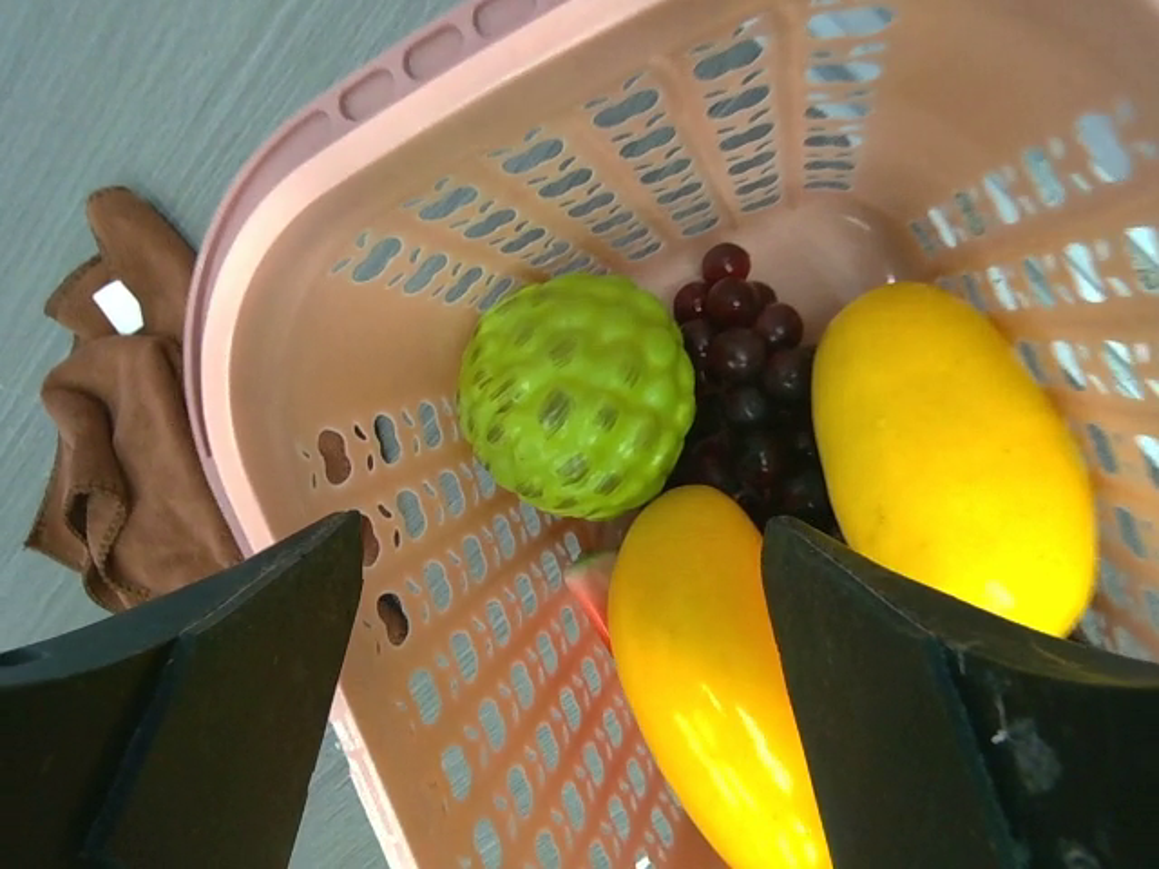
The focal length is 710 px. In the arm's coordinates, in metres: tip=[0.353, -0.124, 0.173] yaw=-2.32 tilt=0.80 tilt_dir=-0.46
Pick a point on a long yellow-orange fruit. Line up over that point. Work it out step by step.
Long yellow-orange fruit: at (716, 670)
Where the gripper would land: (617, 483)
Offset right in the image ≈ 0.030 m
Offset up in the image ≈ -0.047 m
Image right, in the arm's axes = (cos(yaw), sin(yaw)) = (cos(-2.32), sin(-2.32)) = (-0.681, -0.732)
Image up, in the arm's axes = (-sin(yaw), cos(yaw)) = (0.732, -0.681)
Move = offset right × image right + offset up × image up = 0.030 × (-0.681, -0.732) + (-0.047) × (0.732, -0.681) = (-0.055, 0.010) m
Target = tip + move = (0.353, -0.124) + (-0.055, 0.010) = (0.298, -0.114) m
Length of the move = √((-0.055)² + 0.010²) = 0.056 m
Lined up before the move (within 0.02 m)? 0.056 ≥ 0.02, so no
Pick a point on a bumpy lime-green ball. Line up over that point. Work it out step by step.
Bumpy lime-green ball: at (576, 393)
Where the gripper would land: (617, 483)
Offset right in the image ≈ -0.010 m
Offset up in the image ≈ 0.025 m
Image right, in the arm's axes = (cos(yaw), sin(yaw)) = (cos(-2.32), sin(-2.32)) = (-0.681, -0.732)
Image up, in the arm's axes = (-sin(yaw), cos(yaw)) = (0.732, -0.681)
Move = offset right × image right + offset up × image up = -0.010 × (-0.681, -0.732) + 0.025 × (0.732, -0.681) = (0.025, -0.010) m
Target = tip + move = (0.353, -0.124) + (0.025, -0.010) = (0.378, -0.134) m
Length of the move = √(0.025² + (-0.010)²) = 0.027 m
Lined up before the move (within 0.02 m)? 0.027 ≥ 0.02, so no
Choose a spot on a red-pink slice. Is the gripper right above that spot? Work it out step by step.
Red-pink slice: at (589, 580)
Where the gripper would land: (617, 483)
Offset right in the image ≈ -0.016 m
Offset up in the image ≈ -0.039 m
Image right, in the arm's axes = (cos(yaw), sin(yaw)) = (cos(-2.32), sin(-2.32)) = (-0.681, -0.732)
Image up, in the arm's axes = (-sin(yaw), cos(yaw)) = (0.732, -0.681)
Move = offset right × image right + offset up × image up = -0.016 × (-0.681, -0.732) + (-0.039) × (0.732, -0.681) = (-0.018, 0.038) m
Target = tip + move = (0.353, -0.124) + (-0.018, 0.038) = (0.335, -0.086) m
Length of the move = √((-0.018)² + 0.038²) = 0.042 m
Lined up (within 0.02 m)? 0.042 ≥ 0.02, so no
